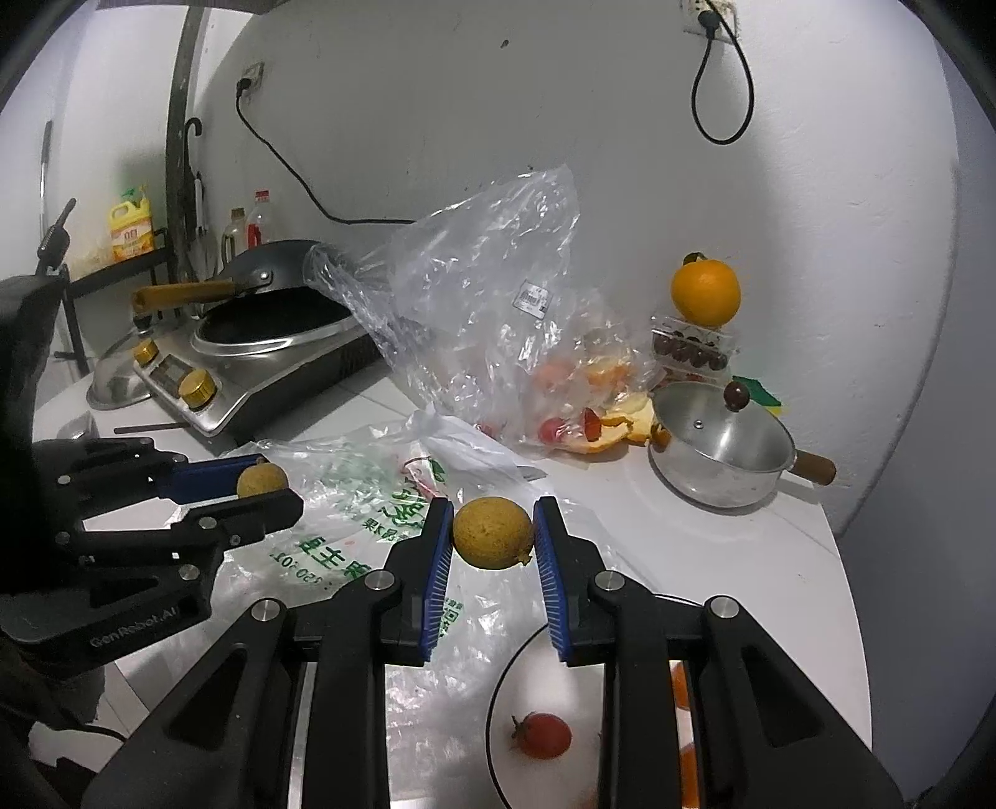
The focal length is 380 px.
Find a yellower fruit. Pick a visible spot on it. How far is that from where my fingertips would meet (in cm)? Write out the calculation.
Where the fingertips would meet: at (494, 512), depth ≈ 12.9 cm
Yellower fruit: at (491, 529), depth ≈ 10.5 cm
Ahead = object depth − fingertip depth = 10.5 − 12.9 = -2.4 cm
Right of the fingertips ≈ -0.1 cm
Down from the fingertips ≈ -0.2 cm
Straight-line distance = √(ahead² + right² + down²) = √((-2.4)² + (-0.1)² + (-0.2)²) = 2.4 cm
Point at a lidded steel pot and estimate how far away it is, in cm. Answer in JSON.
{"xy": [722, 442], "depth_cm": 36.0}
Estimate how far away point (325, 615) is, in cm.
6.6
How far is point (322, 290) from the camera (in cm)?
46.3
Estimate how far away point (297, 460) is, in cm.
30.7
